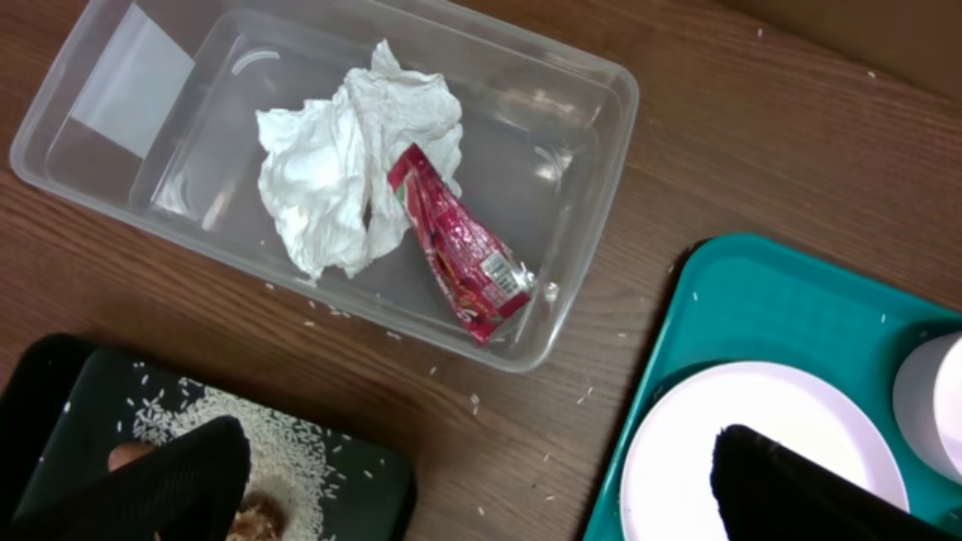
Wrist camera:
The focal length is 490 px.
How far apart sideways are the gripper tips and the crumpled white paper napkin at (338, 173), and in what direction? 104 millimetres to the left
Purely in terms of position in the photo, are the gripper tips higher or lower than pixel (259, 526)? higher
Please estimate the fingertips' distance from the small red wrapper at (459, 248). 246 millimetres
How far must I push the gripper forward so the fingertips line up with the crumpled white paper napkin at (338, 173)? 274 millimetres
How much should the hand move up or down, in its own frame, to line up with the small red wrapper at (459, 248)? 61 millimetres down
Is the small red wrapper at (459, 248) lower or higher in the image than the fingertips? higher
